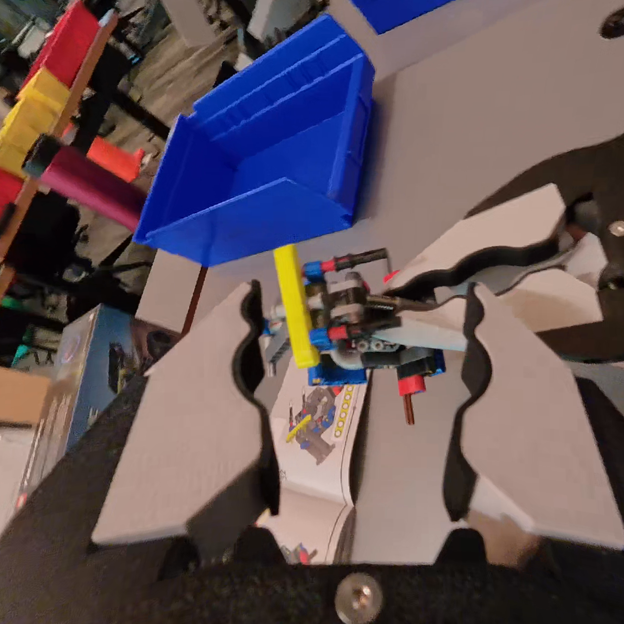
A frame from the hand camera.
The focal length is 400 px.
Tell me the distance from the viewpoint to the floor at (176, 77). 382.4 cm, roughly.
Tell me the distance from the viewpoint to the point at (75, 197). 56.9 cm, roughly.
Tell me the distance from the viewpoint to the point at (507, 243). 16.2 cm, roughly.
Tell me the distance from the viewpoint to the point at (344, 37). 44.2 cm, roughly.
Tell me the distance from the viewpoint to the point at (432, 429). 29.1 cm, roughly.
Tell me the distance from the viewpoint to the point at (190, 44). 302.6 cm, roughly.
